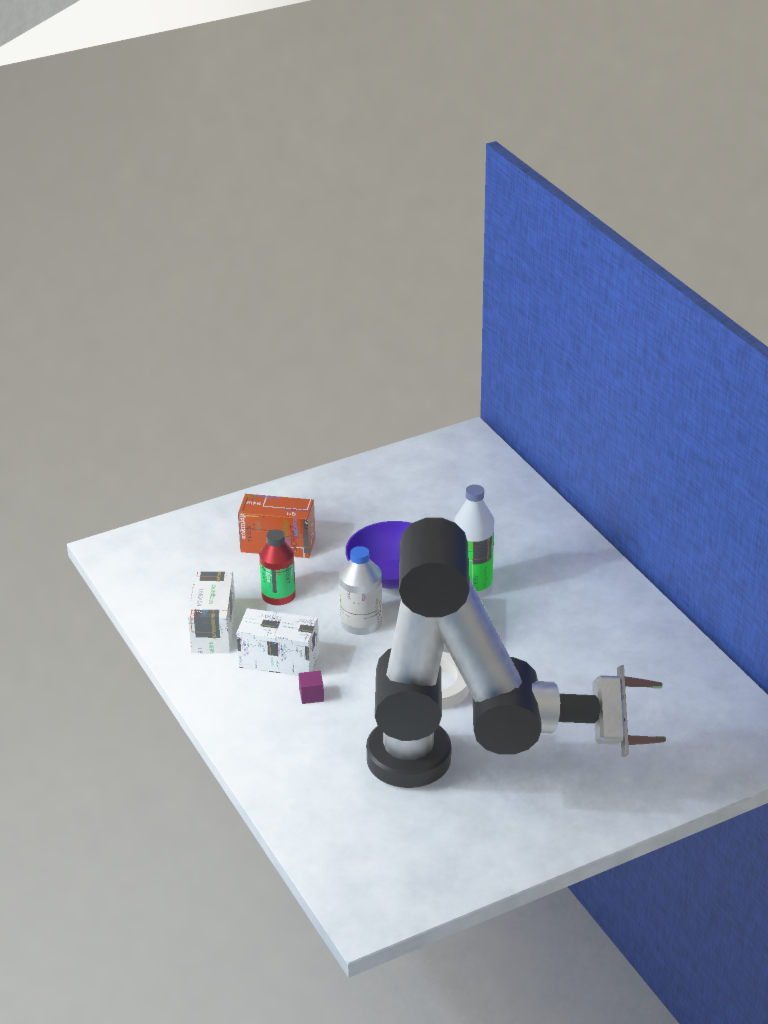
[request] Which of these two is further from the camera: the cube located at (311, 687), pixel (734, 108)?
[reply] pixel (734, 108)
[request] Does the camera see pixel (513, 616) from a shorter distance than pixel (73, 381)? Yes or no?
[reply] yes
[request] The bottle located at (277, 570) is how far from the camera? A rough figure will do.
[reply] about 3.3 metres
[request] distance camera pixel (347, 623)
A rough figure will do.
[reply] about 3.2 metres
